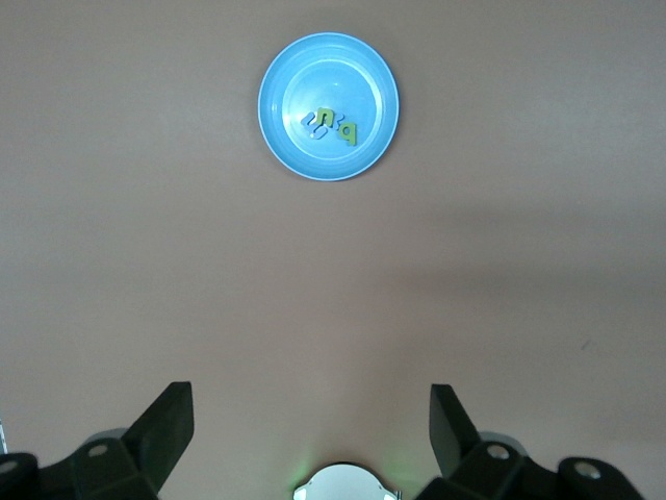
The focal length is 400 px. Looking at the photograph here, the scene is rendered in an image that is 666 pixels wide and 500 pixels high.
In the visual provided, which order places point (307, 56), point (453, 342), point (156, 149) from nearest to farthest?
point (307, 56)
point (156, 149)
point (453, 342)

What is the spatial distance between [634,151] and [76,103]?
82.9cm

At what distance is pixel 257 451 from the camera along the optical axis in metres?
0.728

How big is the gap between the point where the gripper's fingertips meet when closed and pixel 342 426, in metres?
0.592

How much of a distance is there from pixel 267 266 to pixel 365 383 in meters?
0.259

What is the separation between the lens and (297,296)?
2.151 feet

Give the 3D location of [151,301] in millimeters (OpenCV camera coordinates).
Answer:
(-310, 79, 673)

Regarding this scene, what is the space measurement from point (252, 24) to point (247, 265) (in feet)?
1.158

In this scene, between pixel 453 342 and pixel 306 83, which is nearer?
pixel 306 83

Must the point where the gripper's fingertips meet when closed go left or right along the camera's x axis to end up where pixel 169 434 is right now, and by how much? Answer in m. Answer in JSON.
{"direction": "left", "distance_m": 0.044}

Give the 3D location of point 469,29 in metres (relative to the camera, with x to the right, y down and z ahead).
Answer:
(0.184, -0.310, 0.552)

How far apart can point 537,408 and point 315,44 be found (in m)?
0.672

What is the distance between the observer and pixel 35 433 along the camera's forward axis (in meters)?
0.748

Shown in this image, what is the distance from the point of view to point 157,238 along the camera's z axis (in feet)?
2.123

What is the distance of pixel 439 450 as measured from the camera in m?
0.137

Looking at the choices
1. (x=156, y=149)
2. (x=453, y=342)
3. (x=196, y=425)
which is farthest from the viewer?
(x=196, y=425)

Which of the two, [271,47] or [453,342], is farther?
[453,342]

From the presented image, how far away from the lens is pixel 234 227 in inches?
25.03

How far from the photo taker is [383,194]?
61.0cm

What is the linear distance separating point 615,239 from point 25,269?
3.117 feet

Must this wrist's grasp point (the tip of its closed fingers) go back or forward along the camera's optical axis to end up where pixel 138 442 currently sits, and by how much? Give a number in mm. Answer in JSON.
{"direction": "back", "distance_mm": 50}

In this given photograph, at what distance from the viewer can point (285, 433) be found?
71.6 centimetres

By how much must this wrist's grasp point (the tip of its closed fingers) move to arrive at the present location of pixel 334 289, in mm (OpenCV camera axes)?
(8, -7, 484)

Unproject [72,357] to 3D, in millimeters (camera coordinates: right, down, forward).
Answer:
(-467, 183, 707)

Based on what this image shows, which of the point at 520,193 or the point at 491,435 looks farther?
the point at 491,435

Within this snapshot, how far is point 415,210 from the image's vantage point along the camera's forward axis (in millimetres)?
613

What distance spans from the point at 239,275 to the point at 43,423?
0.485m
